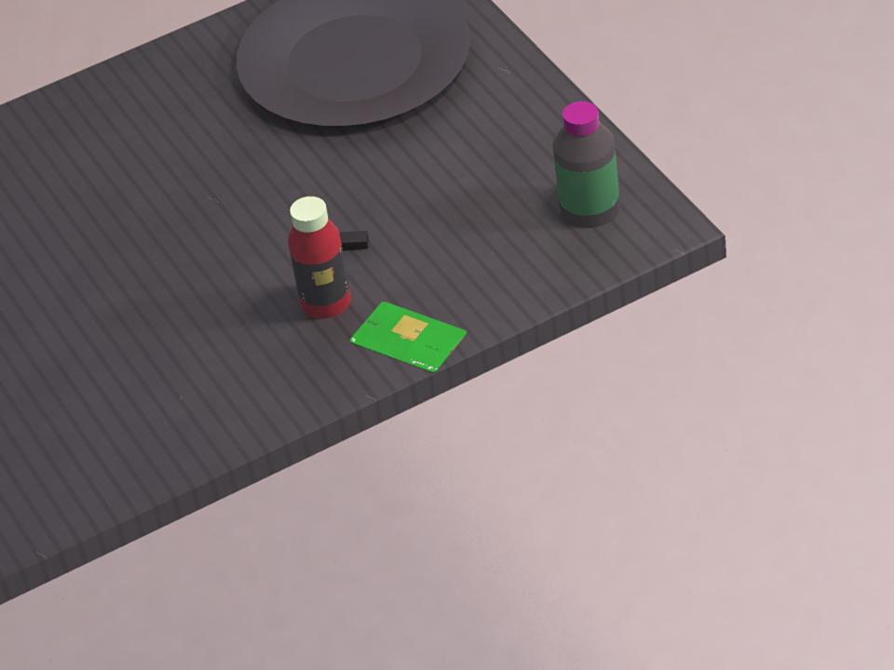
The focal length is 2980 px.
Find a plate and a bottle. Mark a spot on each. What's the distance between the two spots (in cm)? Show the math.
Plate: at (351, 58), depth ≈ 278.6 cm
Bottle: at (586, 168), depth ≈ 254.2 cm
Difference across the image ≈ 23.9 cm
Depth difference = 278.6 - 254.2 = 24.4 cm
Distance = √(difference across the image² + depth difference²) = √(23.9² + 24.4²) = 34.2 cm
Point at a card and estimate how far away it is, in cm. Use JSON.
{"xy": [408, 337], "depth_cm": 251.7}
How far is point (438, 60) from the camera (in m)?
2.759
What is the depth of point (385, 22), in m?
2.818
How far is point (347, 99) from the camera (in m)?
2.744
